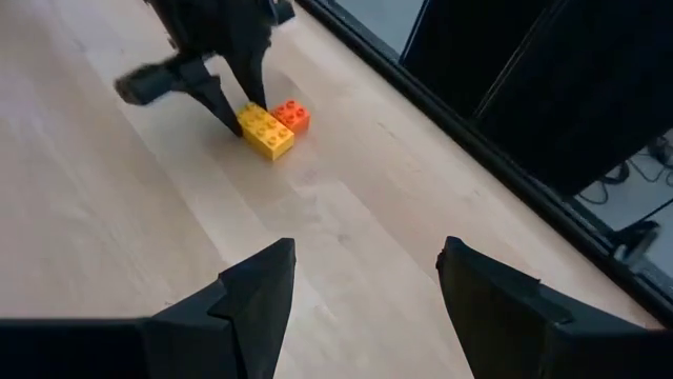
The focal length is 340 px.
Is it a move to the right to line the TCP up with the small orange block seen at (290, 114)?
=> No
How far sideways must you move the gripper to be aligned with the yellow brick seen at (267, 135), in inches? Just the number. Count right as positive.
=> -3
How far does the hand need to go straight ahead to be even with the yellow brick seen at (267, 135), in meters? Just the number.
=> 0.26
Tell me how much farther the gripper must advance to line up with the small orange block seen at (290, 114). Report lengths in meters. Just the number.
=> 0.28
